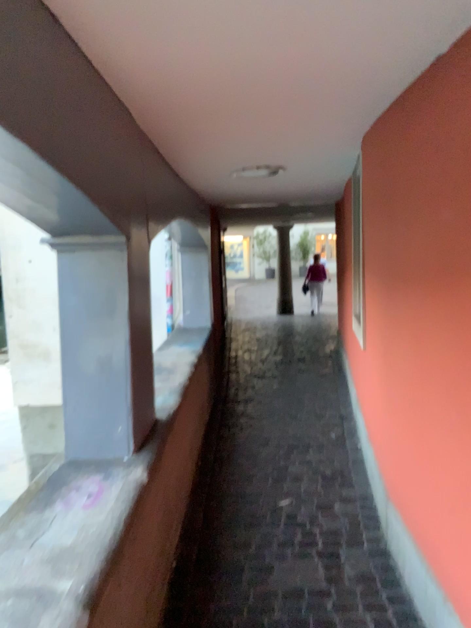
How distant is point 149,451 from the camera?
212 centimetres

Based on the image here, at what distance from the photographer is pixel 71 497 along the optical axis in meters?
1.71

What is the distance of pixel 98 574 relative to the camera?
1.35 m

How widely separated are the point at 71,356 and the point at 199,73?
3.76ft

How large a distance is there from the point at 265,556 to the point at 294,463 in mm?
1053

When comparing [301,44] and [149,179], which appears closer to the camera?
[301,44]

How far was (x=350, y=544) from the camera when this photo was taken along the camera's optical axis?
94.8 inches

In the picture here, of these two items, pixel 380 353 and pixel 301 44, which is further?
pixel 380 353

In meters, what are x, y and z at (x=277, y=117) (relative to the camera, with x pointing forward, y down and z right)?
(2.28, -0.82, 0.19)

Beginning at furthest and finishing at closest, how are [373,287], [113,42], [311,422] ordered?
[311,422]
[373,287]
[113,42]

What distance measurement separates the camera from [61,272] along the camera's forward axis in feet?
6.57

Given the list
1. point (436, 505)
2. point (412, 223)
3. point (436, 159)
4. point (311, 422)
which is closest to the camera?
point (436, 159)

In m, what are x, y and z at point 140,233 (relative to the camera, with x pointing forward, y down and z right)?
(2.15, -0.30, -0.39)

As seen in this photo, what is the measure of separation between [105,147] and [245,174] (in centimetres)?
213

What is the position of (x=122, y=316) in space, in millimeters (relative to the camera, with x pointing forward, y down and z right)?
(2082, 37, -443)

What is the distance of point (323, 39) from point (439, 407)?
1.21m

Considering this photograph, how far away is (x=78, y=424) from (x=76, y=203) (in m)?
0.92

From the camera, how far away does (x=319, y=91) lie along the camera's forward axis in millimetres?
1931

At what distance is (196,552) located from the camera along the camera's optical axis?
2385 mm

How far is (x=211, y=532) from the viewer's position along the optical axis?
254 cm

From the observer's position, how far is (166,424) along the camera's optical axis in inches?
97.9

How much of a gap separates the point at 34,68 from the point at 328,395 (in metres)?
4.23

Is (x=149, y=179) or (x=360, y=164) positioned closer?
(x=149, y=179)
